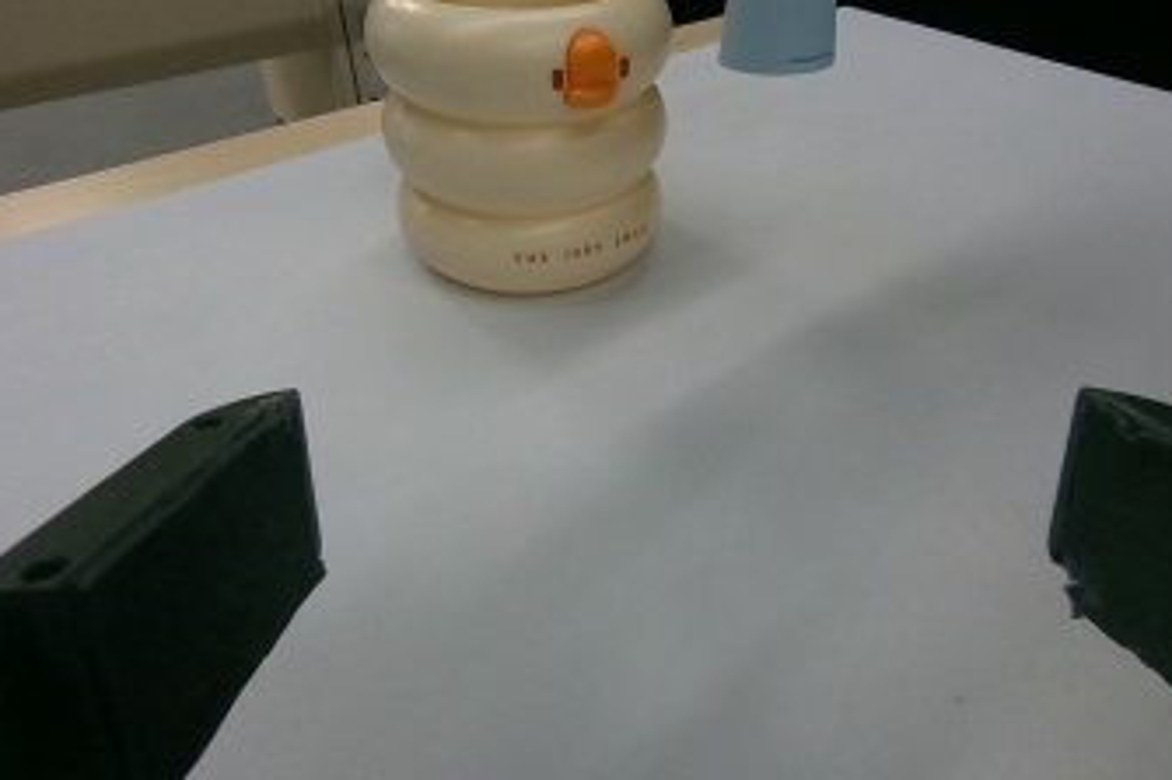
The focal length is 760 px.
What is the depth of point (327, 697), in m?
0.167
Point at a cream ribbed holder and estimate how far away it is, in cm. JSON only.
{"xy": [516, 36], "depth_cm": 22.5}
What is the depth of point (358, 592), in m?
0.188
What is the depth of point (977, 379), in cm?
25.4
